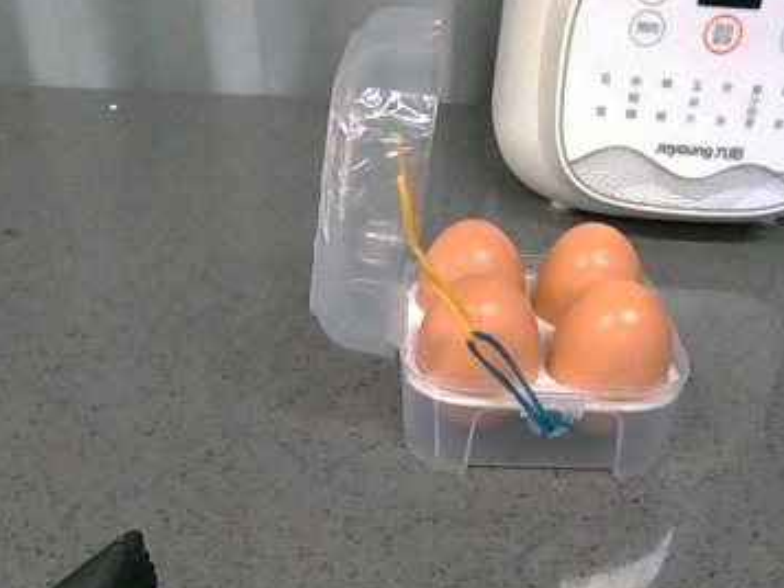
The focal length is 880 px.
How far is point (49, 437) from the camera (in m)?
0.318
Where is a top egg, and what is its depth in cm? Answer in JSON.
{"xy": [591, 257], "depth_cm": 33.1}
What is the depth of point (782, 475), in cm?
32.0
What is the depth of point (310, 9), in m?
0.689
